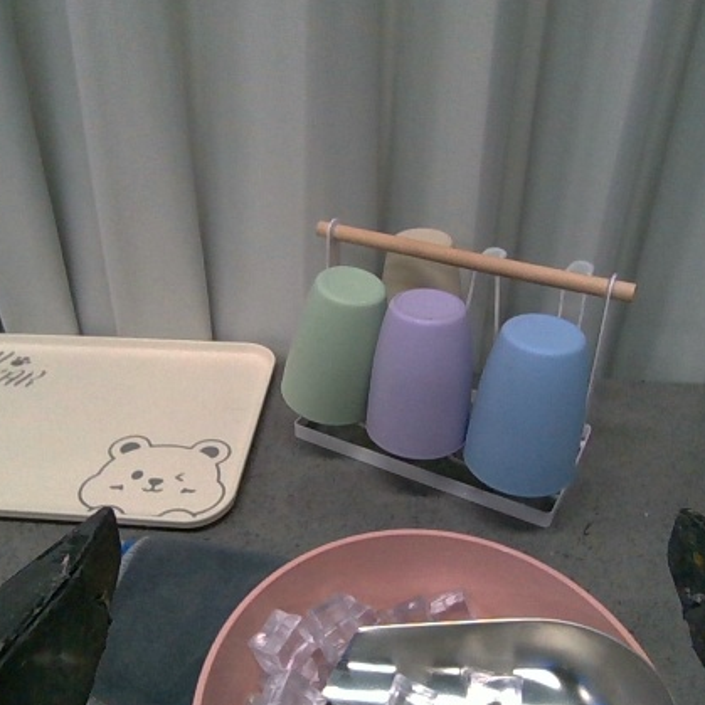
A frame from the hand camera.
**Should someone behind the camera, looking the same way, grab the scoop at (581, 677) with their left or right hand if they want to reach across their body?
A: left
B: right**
A

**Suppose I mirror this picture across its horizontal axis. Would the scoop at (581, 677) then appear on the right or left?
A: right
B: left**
A

